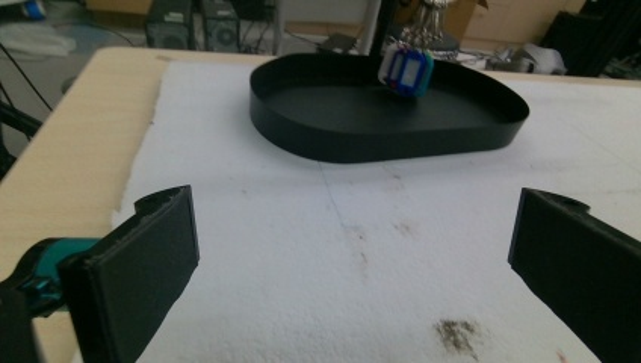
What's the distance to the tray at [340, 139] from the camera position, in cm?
Estimated at 25.5 cm.
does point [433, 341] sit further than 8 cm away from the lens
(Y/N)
Y
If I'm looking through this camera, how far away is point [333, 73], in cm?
Somewhere near 37.8 cm.
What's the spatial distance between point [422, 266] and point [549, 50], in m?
Approximately 2.574 m.
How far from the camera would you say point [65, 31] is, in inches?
Around 79.4 in.
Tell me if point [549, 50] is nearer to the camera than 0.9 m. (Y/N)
N
